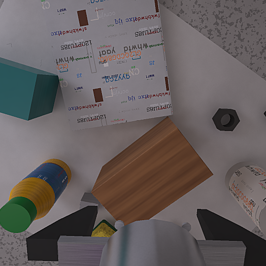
the block seen at 150,174 distance to camera - 22.4 cm.
the book seen at 109,60 distance to camera - 25.9 cm.
the surface at 172,9 distance to camera - 26.0 cm.
the cube seen at 89,201 distance to camera - 29.2 cm.
the nut seen at 230,124 distance to camera - 27.7 cm.
